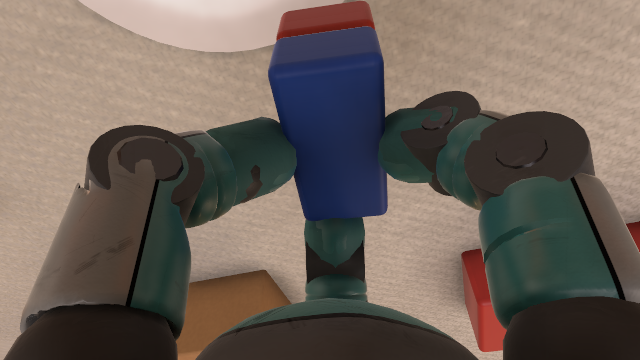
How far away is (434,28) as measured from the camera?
29.0 centimetres

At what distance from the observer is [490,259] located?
6.9cm

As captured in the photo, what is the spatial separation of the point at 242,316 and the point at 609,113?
468 millimetres

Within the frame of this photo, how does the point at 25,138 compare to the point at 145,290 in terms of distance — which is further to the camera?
the point at 25,138

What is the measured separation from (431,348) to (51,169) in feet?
1.540

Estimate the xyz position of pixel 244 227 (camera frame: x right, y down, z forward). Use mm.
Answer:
(-95, 60, 465)

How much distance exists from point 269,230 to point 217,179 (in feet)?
1.274

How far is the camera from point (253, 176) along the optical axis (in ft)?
0.320

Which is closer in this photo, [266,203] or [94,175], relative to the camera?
[94,175]

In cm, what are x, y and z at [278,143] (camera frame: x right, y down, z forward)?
(-1.2, -1.0, 10.4)

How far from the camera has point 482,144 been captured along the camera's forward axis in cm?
8.2

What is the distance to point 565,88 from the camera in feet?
1.075

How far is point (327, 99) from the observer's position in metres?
0.098

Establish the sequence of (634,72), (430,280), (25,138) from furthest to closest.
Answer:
1. (430,280)
2. (25,138)
3. (634,72)

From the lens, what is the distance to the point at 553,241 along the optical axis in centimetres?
6.0

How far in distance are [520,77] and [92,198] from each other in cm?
34.4

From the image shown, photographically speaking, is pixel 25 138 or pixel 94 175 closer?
pixel 94 175

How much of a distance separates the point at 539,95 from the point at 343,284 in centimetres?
30.0

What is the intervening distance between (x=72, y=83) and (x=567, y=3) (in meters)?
0.408

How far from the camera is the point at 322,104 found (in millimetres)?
99

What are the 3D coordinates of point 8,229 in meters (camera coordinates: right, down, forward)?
(-0.393, 0.062, 0.467)

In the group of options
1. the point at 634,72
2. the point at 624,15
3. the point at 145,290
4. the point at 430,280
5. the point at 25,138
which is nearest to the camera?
the point at 145,290

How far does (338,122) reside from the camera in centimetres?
10.2
